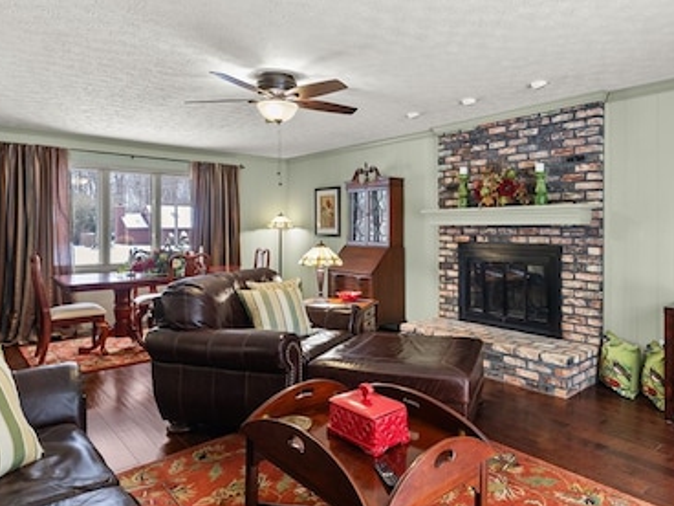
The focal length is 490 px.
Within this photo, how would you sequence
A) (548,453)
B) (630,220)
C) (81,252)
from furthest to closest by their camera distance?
1. (81,252)
2. (630,220)
3. (548,453)

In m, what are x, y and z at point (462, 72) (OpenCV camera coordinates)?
(0.88, -1.25, 3.21)

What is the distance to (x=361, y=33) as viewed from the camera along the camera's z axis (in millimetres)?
2655

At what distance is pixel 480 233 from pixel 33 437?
12.3 ft

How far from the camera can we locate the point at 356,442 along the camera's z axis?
183 centimetres

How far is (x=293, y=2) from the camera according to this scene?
7.61 ft

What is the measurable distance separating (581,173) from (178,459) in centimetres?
347

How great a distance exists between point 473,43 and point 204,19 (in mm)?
1457

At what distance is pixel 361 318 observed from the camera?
404 cm

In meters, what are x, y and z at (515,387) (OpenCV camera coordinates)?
(1.42, 1.05, 3.70)

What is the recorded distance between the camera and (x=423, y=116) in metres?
4.51

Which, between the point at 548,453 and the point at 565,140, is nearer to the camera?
the point at 548,453

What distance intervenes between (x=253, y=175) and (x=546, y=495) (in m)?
6.02

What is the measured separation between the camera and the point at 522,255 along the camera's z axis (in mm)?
4237

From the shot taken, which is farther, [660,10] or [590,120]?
[590,120]

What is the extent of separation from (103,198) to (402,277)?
12.2 ft

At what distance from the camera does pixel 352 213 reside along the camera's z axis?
6222mm

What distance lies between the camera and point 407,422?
196 cm

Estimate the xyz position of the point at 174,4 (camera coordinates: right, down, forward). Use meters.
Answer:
(-0.75, -1.19, 2.42)

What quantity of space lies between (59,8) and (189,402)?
2196mm

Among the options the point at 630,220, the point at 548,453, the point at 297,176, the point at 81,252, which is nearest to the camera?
the point at 548,453

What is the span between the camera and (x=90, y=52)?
125 inches

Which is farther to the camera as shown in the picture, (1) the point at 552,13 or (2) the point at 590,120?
(2) the point at 590,120
